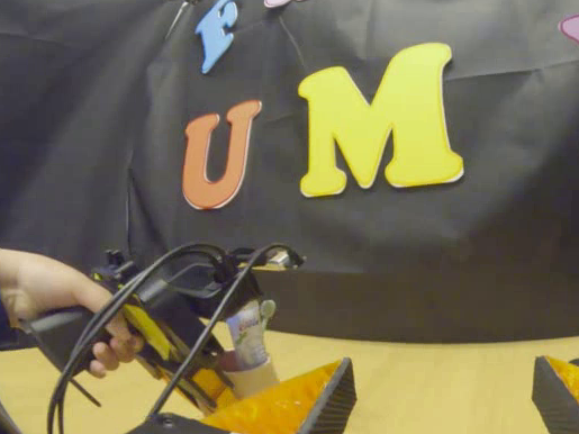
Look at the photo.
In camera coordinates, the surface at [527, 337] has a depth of 53.3 centimetres.
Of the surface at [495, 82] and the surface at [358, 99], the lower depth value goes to the surface at [495, 82].
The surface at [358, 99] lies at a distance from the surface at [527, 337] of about 63.8 centimetres.
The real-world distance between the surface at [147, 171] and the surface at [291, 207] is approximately 65.6 centimetres.
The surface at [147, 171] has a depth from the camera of 118.7 centimetres.
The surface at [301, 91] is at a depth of 81.7 centimetres.
